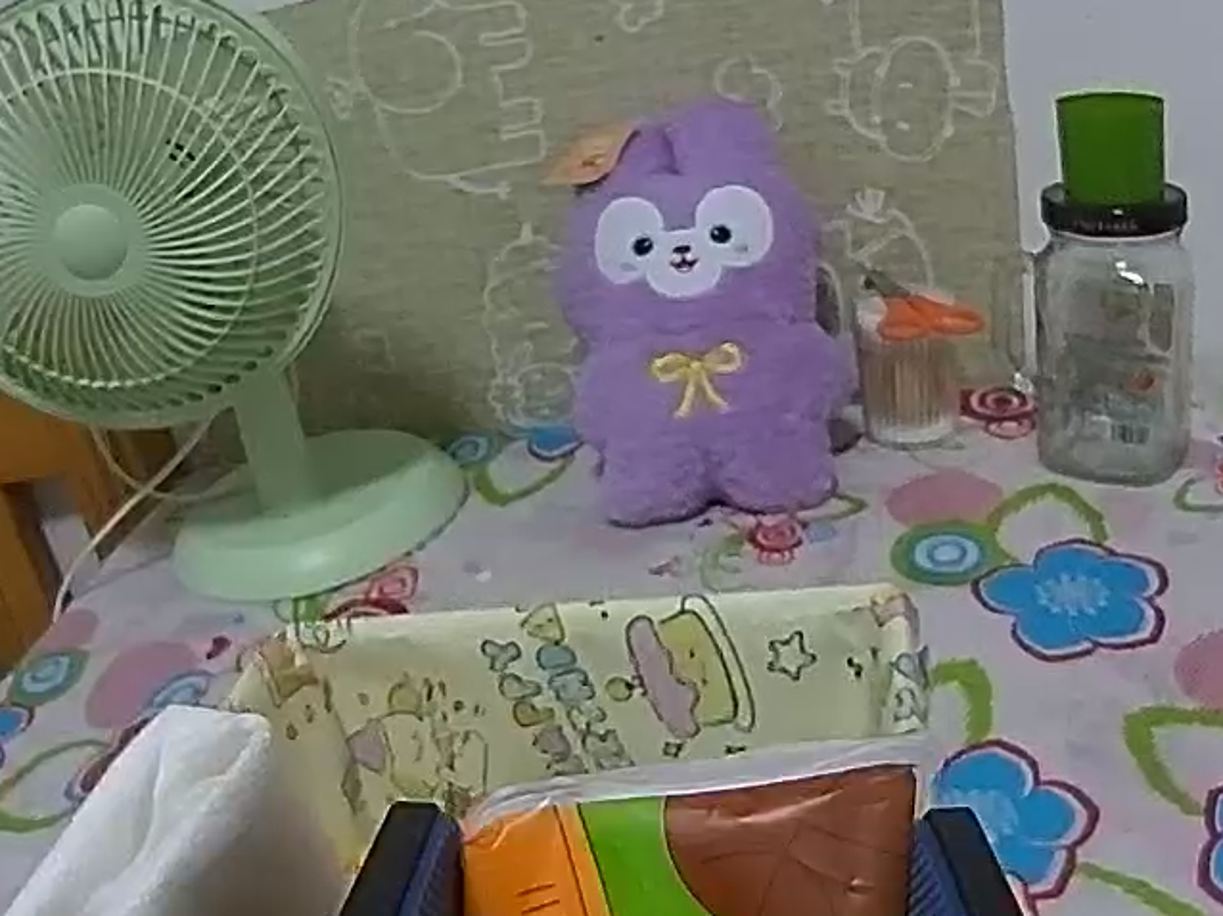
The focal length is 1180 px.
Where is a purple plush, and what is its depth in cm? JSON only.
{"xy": [692, 320], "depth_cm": 56.8}
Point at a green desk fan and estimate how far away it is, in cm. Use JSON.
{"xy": [117, 263], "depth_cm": 45.4}
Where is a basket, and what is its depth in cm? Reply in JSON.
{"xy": [616, 685], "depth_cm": 35.0}
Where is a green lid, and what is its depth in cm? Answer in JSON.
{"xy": [1112, 150], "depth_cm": 49.2}
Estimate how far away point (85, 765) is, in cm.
47.9
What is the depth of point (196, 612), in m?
0.586
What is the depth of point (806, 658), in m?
0.339
